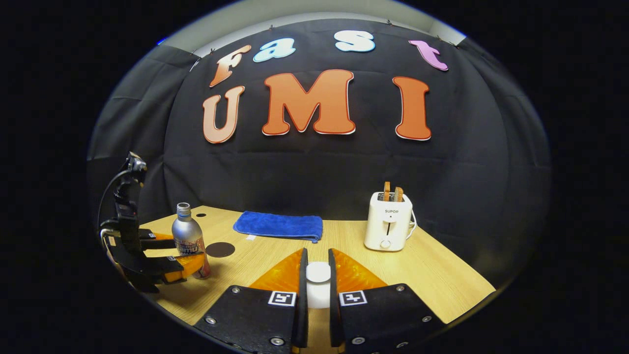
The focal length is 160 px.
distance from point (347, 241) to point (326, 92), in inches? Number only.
23.7
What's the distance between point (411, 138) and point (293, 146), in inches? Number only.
17.5
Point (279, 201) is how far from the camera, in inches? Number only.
25.3
